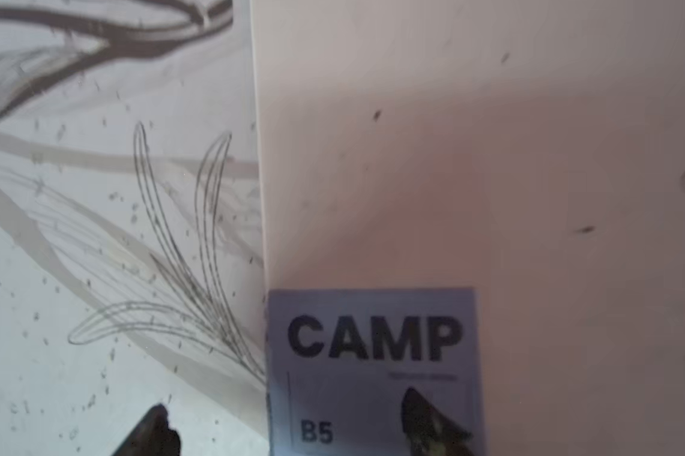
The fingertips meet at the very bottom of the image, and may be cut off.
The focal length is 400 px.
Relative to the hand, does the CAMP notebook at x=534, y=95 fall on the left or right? Right, that's it.
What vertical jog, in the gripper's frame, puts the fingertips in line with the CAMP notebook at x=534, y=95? It's 6.4 cm up in the gripper's frame.
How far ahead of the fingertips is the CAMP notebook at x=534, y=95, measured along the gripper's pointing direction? I'd say 4.4 cm.
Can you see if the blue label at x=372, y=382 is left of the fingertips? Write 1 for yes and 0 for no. 0
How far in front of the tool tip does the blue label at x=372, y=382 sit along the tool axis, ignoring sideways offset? It's 1.7 cm.
